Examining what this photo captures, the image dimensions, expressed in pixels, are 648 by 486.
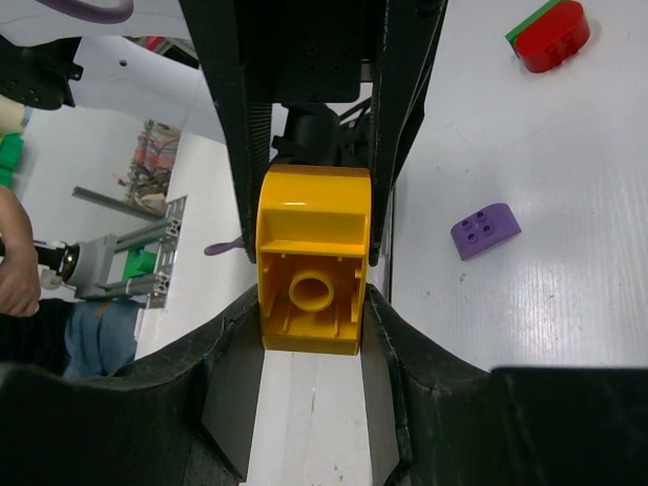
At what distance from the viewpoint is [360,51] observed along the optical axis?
0.511 ft

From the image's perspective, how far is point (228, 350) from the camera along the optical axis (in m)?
0.091

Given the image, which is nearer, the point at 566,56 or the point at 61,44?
the point at 61,44

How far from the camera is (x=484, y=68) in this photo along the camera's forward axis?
0.468 m

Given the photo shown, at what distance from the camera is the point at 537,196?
386 millimetres

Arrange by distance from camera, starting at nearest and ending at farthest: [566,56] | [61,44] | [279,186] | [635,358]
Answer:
[279,186] → [635,358] → [61,44] → [566,56]

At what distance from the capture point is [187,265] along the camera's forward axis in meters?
0.796

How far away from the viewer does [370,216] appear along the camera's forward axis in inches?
4.52

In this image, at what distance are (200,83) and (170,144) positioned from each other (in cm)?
195.6

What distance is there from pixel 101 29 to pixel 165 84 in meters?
0.084

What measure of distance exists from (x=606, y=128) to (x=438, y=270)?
0.199 m

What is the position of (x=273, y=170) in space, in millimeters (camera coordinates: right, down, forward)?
(-15, -22, 125)

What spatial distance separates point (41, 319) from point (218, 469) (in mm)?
1138

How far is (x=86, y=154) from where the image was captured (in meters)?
2.055

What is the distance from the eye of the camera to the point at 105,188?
207.4cm

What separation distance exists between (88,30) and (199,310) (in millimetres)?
513

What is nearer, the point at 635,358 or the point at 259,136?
the point at 259,136

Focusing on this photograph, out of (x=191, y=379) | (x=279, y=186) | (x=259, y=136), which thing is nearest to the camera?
(x=191, y=379)

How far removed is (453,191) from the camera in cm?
44.9

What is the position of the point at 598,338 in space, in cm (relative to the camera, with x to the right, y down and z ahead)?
(21.7, 7.6, 32.1)

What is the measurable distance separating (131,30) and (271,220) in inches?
9.75

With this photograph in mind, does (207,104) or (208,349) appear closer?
(208,349)

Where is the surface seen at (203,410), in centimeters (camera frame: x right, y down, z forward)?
(-2.1, 2.9, 7.0)
